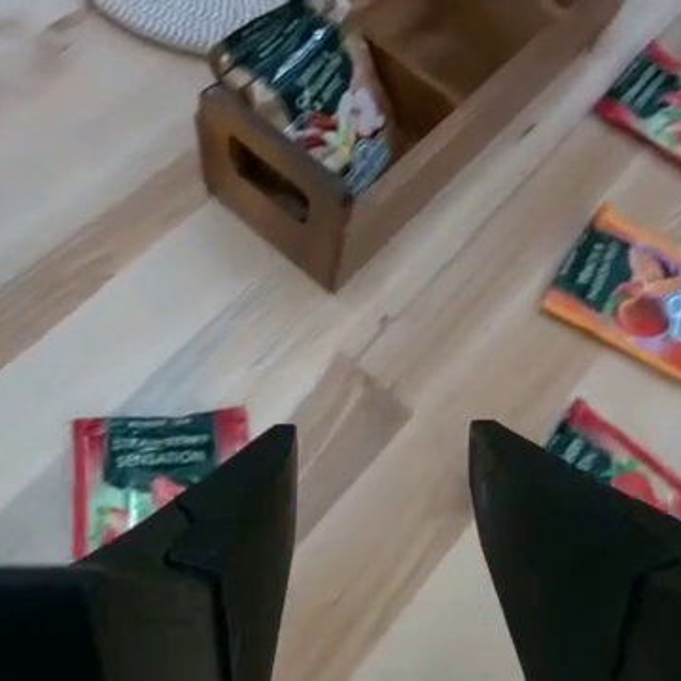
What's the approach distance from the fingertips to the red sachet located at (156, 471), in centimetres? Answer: The red sachet located at (156, 471) is 9.9 cm ahead.
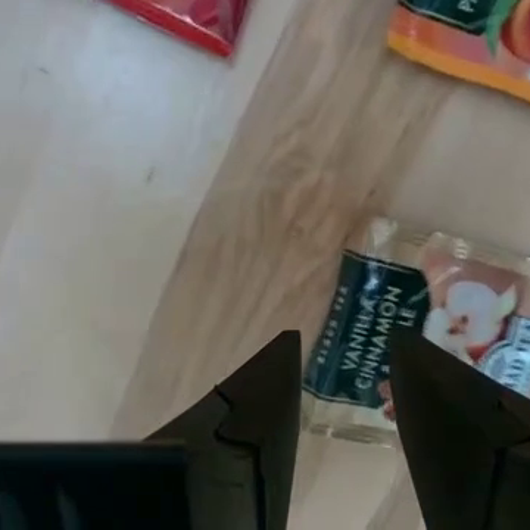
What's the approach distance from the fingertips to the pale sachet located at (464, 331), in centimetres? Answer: The pale sachet located at (464, 331) is 3.0 cm ahead.
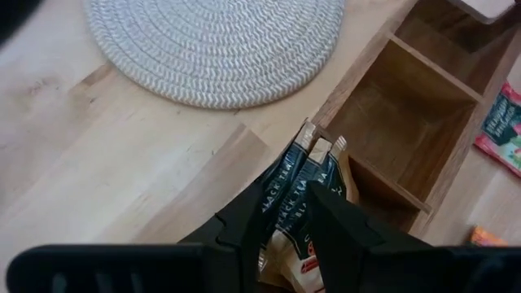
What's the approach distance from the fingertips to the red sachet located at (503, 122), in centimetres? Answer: The red sachet located at (503, 122) is 10.0 cm ahead.
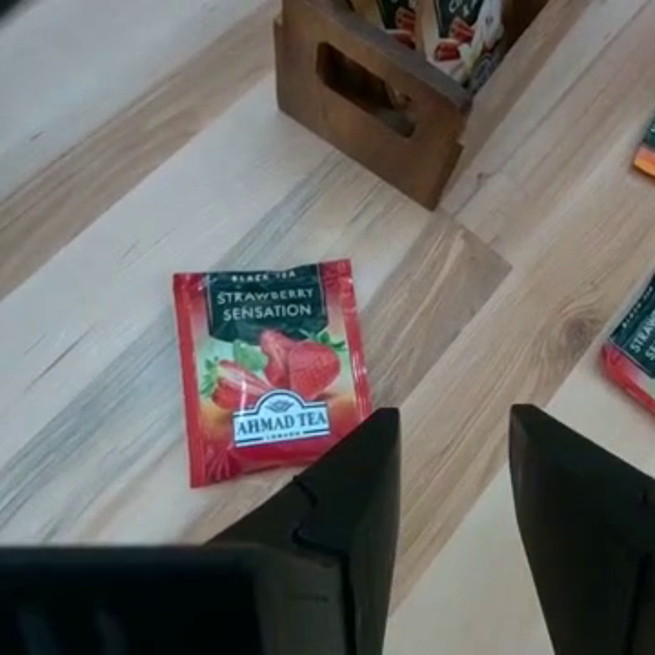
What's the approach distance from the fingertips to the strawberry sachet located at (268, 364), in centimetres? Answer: The strawberry sachet located at (268, 364) is 9.5 cm ahead.
